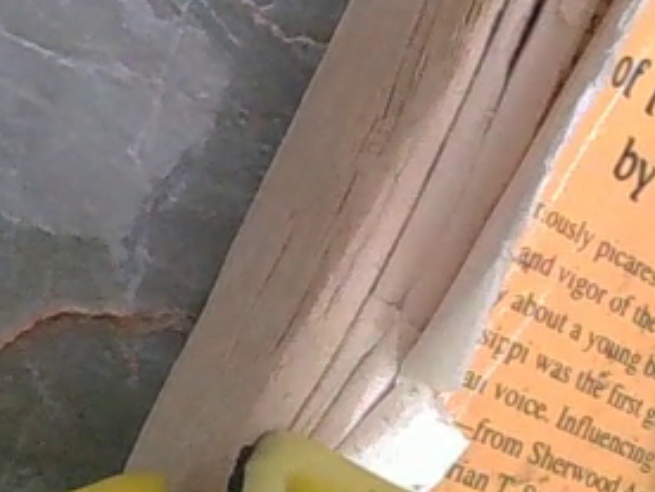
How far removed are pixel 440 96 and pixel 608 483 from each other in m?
0.054

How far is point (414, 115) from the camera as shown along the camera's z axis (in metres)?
0.090

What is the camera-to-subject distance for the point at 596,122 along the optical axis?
10.4cm

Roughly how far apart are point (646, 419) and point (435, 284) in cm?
3.9

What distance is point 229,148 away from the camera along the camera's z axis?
0.106m

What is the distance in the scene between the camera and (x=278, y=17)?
0.106m

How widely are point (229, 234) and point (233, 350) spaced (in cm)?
1.8

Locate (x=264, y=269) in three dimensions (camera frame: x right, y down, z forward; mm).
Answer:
(-7, 2, 97)

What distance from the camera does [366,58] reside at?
3.88 inches

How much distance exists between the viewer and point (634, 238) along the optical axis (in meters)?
0.110

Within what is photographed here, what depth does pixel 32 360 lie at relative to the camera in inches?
3.91

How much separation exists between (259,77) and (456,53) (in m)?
0.026

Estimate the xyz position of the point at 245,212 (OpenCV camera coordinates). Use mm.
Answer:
(-10, -4, 109)

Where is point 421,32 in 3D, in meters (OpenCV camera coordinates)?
(0.009, -0.021, 0.094)

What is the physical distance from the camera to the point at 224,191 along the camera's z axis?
0.107 m

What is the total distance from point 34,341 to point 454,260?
45 mm

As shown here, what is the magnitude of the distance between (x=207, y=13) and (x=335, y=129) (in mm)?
20

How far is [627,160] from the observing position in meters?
0.107
